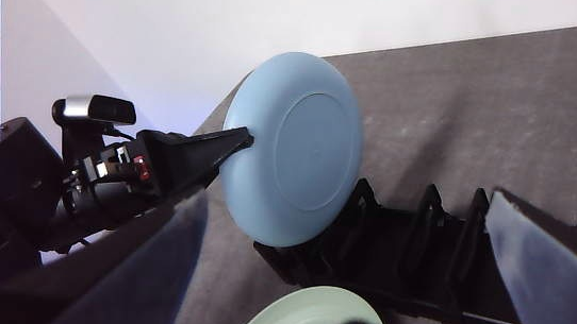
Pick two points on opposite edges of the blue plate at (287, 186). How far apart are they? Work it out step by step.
Physical size ≈ 17.6 cm
Edges: (284, 245), (299, 54)
Size in the image = √((299 - 284)² + (245 - 54)²) = 192 px
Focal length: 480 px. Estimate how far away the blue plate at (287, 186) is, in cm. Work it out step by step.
Distance = focal length · physical size / size in the image = 480 · 17.6 / 192 = 44.0 cm
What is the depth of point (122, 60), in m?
1.368
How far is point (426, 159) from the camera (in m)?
0.656
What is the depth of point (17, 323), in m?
0.065
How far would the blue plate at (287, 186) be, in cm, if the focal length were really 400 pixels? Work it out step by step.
Distance = focal length · physical size / size in the image = 400 · 17.6 / 192 = 36.7 cm
